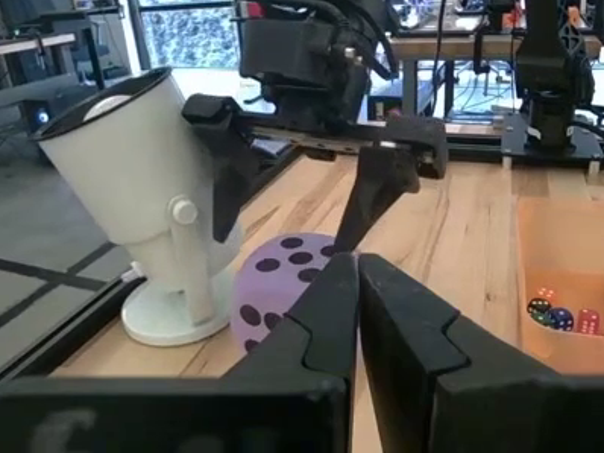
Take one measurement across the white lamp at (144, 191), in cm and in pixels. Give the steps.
Real span: about 20.9 cm
Opposite edges: (99, 94), (210, 334)
Apparent span = sqrt((210 - 99)^2 + (334 - 94)^2) = 264 px
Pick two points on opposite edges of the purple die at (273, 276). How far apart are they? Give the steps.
Real span: about 8.5 cm
Opposite edges: (231, 327), (309, 234)
Apparent span = sqrt((309 - 231)^2 + (327 - 234)^2) = 121 px
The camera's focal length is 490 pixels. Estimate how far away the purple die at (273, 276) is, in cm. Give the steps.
Depth = focal length * real span / apparent span = 490 * 8.5 / 121 = 34.4 cm
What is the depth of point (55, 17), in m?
3.52
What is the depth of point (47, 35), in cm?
349.2
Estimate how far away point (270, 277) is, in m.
0.32
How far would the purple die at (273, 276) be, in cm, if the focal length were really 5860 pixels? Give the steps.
Depth = focal length * real span / apparent span = 5860 * 8.5 / 121 = 411.7 cm
